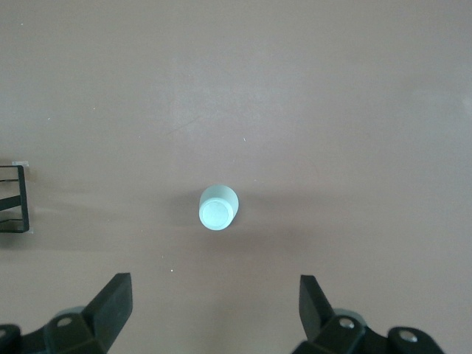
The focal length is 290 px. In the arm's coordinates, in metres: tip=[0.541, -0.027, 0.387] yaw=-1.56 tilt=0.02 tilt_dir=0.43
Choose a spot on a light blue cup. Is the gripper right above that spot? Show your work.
Light blue cup: pixel (218, 199)
Where the gripper would land: (231, 190)
Error right in the image ≈ -0.021 m
Error up in the image ≈ -0.006 m
Image right, in the arm's axes = (cos(yaw), sin(yaw)) = (cos(-1.56), sin(-1.56)) = (0.011, -1.000)
Image up, in the arm's axes = (-sin(yaw), cos(yaw)) = (1.000, 0.011)
Move = error right × image right + error up × image up = -0.021 × (0.011, -1.000) + (-0.006) × (1.000, 0.011) = (-0.006, 0.021) m
Target = tip + move = (0.541, -0.027) + (-0.006, 0.021) = (0.535, -0.006) m
Length of the move = √((-0.006)² + 0.021²) = 0.022 m
Lined up (within 0.02 m)? 0.022 ≥ 0.02, so no
